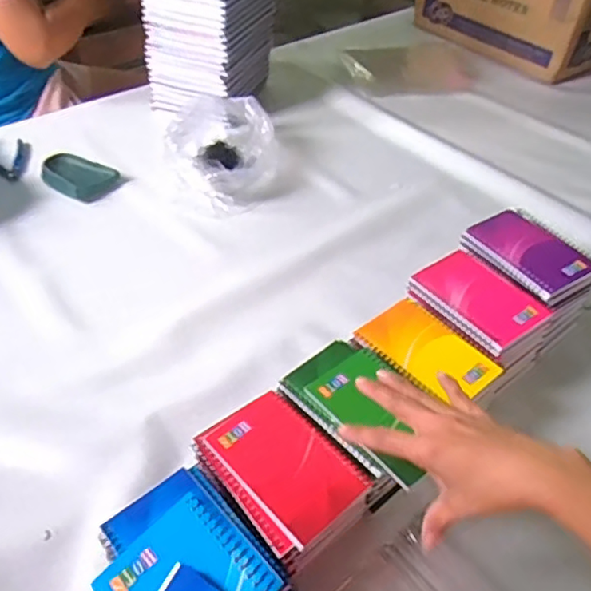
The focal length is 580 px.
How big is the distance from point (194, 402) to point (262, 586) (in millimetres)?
290

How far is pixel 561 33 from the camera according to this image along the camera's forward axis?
1080 mm

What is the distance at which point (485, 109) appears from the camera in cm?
107.7

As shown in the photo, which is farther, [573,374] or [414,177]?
[414,177]

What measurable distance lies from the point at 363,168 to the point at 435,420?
0.599 metres

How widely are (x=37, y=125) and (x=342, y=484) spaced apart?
33.69 inches

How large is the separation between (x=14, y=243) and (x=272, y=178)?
38.6 centimetres

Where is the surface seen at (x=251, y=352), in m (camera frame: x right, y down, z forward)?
(-0.051, 0.066, 0.672)

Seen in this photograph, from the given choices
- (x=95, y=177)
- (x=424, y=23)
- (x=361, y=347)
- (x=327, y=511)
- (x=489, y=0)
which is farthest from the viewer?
(x=424, y=23)

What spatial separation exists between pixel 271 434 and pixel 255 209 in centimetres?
43.7

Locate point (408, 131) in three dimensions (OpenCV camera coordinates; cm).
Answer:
(19.6, -28.5, 101.4)

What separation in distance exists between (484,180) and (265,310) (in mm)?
439

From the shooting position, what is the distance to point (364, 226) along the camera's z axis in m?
0.869

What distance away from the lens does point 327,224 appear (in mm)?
873

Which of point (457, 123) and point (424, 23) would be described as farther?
point (424, 23)

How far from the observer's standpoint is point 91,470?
0.559m

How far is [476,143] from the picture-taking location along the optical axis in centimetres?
98.3

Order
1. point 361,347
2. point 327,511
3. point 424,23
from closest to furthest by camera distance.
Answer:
point 327,511 < point 361,347 < point 424,23

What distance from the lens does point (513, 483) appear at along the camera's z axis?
39.1cm

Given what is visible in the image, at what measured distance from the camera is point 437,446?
42.1 centimetres

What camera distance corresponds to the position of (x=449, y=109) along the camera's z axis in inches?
41.72

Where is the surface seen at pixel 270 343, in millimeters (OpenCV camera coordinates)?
(-29, 56, 684)
